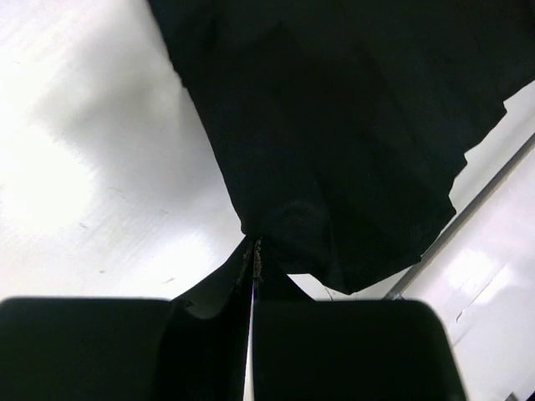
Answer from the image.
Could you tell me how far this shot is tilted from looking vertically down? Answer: roughly 29 degrees
